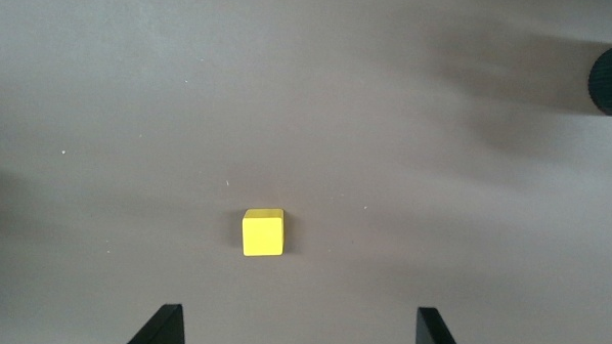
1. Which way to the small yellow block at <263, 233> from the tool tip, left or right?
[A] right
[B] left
B
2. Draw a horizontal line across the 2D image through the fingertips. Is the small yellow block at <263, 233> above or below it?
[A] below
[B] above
B
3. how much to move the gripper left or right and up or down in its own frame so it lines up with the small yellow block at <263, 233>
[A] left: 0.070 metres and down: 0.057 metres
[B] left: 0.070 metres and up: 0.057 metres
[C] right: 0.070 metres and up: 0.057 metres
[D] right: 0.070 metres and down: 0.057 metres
A
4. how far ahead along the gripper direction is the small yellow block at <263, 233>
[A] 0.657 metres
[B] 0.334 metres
B
